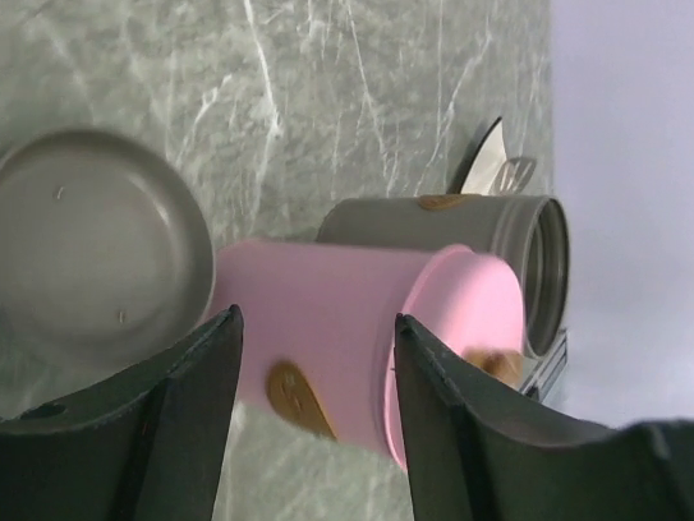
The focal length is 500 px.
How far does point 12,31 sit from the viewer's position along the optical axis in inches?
8.29

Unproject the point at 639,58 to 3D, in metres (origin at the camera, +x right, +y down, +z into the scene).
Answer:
(0.448, -0.310, 0.769)

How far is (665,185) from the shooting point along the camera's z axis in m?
0.800

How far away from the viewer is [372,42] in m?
0.417

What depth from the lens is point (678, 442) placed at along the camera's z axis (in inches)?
1.31

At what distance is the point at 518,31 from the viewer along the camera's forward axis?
676 mm

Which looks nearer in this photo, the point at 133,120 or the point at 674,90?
the point at 133,120

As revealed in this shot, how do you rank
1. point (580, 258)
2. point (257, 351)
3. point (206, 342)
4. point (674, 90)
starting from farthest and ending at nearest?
point (580, 258)
point (674, 90)
point (257, 351)
point (206, 342)

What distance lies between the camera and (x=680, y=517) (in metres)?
0.031

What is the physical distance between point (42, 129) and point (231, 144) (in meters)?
0.110

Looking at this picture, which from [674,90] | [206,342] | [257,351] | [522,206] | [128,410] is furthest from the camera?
[674,90]

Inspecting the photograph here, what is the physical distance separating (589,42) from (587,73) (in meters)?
0.046

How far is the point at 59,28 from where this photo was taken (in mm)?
225

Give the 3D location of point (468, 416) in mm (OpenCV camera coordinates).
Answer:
(18, 24, 76)

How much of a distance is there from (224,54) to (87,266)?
0.151 metres

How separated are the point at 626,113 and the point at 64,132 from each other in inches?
32.98

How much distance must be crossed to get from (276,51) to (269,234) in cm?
12.2

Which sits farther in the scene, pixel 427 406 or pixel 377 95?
pixel 377 95

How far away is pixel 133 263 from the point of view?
252mm

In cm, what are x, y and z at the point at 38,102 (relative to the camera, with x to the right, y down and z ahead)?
(-13.9, -7.1, 22.0)

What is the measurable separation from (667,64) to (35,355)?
2.896 feet

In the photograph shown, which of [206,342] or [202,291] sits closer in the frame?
[206,342]

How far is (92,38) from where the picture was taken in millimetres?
237
